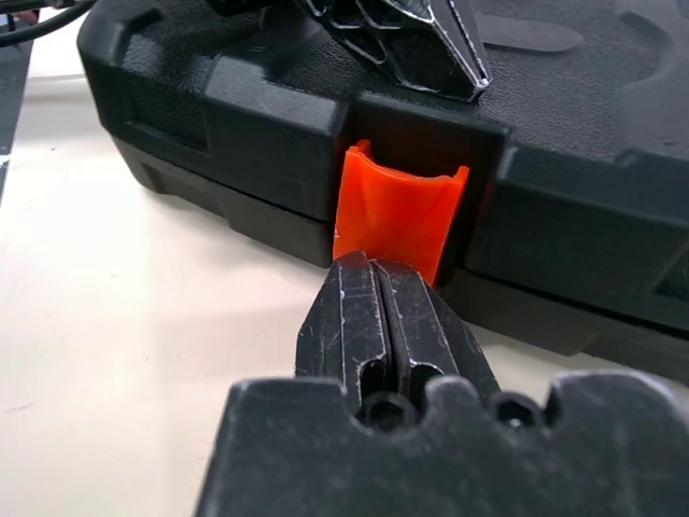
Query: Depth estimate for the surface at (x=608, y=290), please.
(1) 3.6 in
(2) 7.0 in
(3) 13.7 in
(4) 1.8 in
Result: 1
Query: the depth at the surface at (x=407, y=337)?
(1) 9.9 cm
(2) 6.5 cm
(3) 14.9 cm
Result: 2
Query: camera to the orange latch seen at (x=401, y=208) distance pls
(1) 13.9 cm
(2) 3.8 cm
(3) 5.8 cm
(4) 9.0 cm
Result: 4
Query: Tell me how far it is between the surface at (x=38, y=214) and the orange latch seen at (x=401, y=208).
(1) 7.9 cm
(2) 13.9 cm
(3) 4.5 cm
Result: 2
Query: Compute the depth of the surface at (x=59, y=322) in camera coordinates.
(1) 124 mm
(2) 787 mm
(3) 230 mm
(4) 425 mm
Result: 1
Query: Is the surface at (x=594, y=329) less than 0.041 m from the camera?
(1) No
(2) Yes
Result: 1
